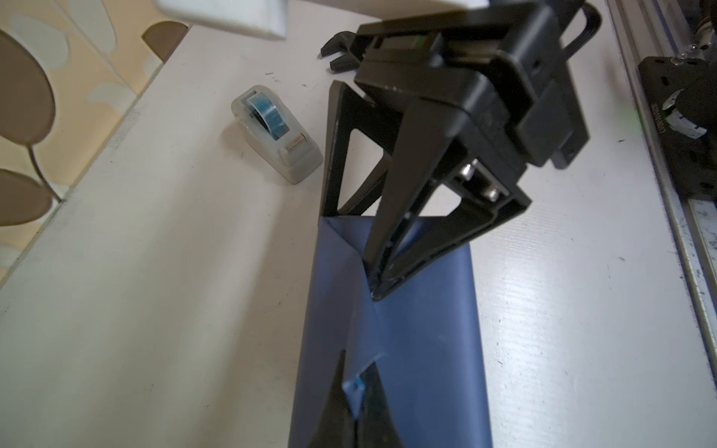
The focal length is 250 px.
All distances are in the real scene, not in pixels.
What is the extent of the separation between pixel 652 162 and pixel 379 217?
14.74 inches

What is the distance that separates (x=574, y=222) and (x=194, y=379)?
405mm

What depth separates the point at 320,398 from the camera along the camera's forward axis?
102 mm

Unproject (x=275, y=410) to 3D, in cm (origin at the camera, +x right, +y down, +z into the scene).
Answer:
(-7.2, 15.1, 21.7)

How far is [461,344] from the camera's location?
10.6 centimetres

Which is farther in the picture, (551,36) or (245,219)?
(245,219)

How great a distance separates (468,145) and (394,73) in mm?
42

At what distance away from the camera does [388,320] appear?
0.114m

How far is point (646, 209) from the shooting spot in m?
0.259

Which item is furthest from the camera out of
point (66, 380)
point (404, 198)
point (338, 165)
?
point (66, 380)

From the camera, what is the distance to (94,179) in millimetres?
341

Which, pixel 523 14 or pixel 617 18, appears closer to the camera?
pixel 523 14

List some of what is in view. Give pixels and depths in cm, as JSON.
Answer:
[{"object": "single dispenser", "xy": [277, 135], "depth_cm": 29.4}]

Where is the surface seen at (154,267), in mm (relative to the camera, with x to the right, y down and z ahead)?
(-229, 46, 280)

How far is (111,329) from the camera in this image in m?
0.257

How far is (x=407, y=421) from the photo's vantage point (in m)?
0.097

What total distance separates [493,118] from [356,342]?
0.081 meters

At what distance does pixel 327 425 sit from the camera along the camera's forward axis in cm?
6.0
